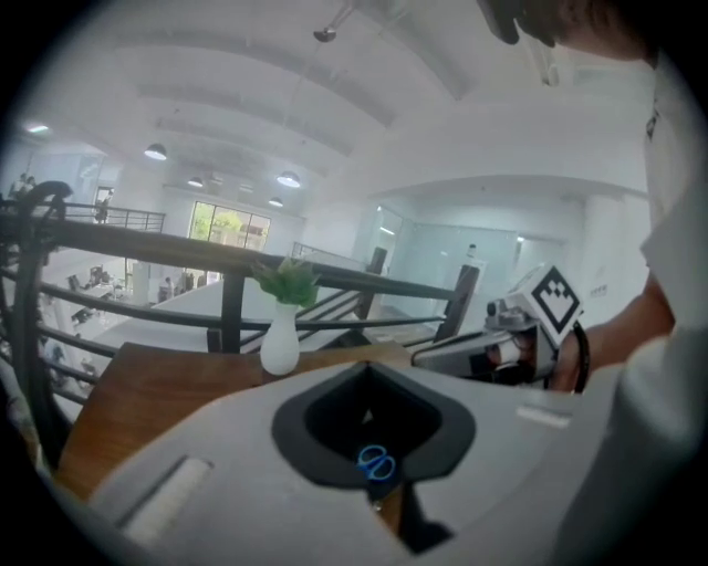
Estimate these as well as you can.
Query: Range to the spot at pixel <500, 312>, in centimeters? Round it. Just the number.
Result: 16
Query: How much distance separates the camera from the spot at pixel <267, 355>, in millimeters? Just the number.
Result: 362
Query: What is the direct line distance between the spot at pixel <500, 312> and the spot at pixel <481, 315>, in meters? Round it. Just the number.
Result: 3.48
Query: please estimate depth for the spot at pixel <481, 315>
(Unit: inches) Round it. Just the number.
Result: 111
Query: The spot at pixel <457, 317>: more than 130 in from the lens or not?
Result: no
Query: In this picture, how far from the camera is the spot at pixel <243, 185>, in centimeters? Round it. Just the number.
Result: 460
